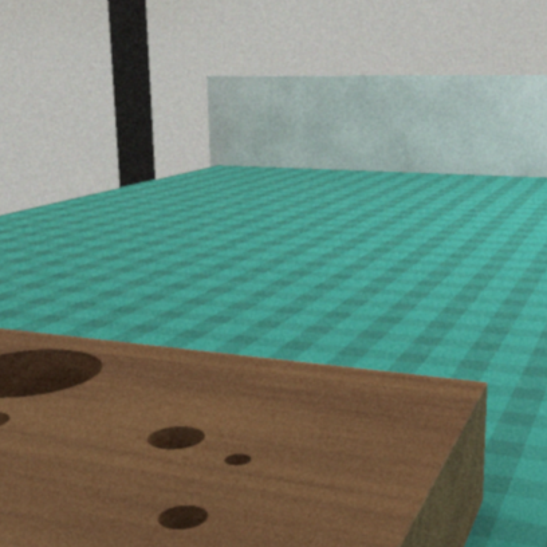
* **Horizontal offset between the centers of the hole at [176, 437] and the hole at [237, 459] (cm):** 2.2 centimetres
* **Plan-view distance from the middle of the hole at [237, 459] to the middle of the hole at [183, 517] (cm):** 3.0 centimetres
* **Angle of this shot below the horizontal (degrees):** 13°
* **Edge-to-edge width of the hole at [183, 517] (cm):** 1.1 centimetres
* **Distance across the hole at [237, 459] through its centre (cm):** 0.7 centimetres
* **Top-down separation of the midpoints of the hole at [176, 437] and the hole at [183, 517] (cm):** 4.3 centimetres
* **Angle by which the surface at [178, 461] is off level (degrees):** 0°
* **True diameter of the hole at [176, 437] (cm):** 1.5 centimetres
